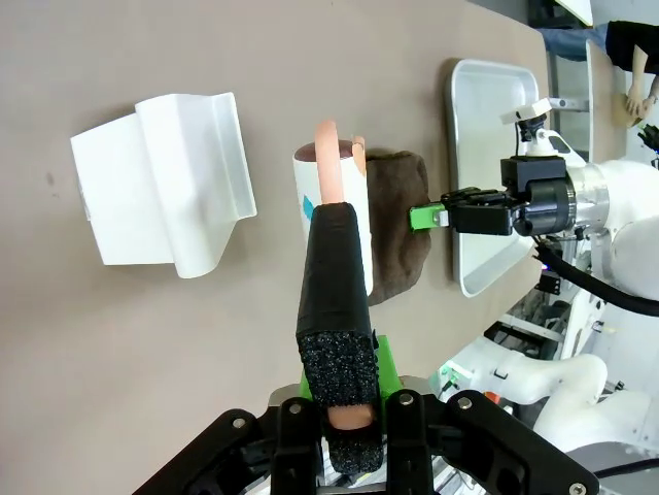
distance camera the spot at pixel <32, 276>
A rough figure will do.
around 0.21m
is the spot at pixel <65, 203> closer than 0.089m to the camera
no
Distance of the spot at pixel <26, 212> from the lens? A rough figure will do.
around 0.20m
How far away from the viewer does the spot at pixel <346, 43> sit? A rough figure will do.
around 0.34m
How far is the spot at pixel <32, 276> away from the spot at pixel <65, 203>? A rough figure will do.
around 0.06m
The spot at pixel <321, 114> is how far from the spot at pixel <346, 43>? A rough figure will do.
around 0.09m
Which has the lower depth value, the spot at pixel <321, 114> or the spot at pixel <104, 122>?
the spot at pixel <104, 122>
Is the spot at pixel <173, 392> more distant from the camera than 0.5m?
no
